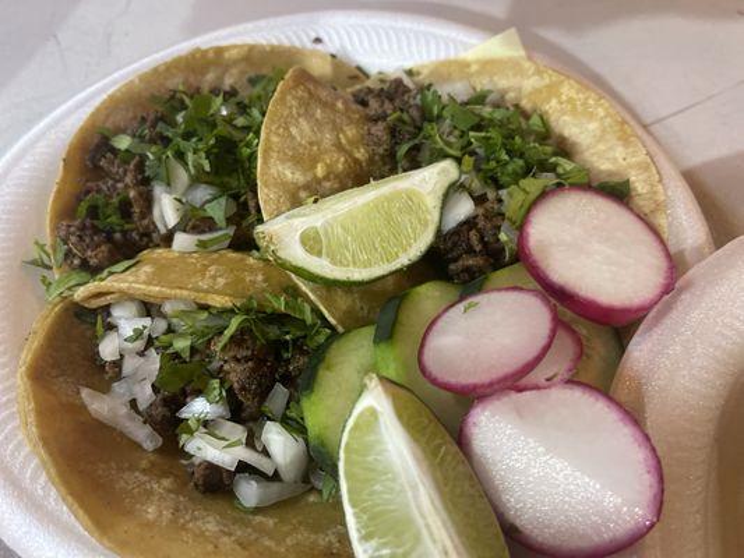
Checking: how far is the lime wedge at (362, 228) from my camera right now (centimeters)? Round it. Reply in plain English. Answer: 26 cm, roughly.
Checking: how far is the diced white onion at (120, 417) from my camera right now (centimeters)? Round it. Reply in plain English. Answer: 27 cm, roughly.
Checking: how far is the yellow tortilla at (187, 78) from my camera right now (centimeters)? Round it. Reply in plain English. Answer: 32 cm, roughly.
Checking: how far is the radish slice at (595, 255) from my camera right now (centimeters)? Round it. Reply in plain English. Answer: 26 cm, roughly.
